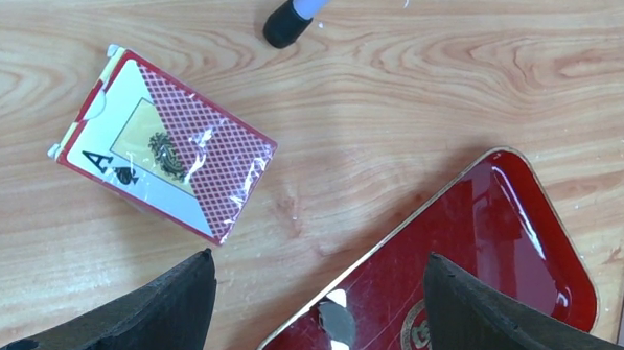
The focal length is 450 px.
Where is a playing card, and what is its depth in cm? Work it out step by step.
Pixel: (153, 141)
Opposite edges: (85, 101), (248, 196)
Apparent span = sqrt((248 - 85)^2 + (196 - 101)^2) = 189 px
Physical span ≈ 9.1 cm
Depth = focal length * physical span / apparent span = 450 * 9.1 / 189 = 21.7 cm
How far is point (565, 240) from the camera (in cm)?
32.6
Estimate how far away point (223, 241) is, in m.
0.241
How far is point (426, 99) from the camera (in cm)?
30.5
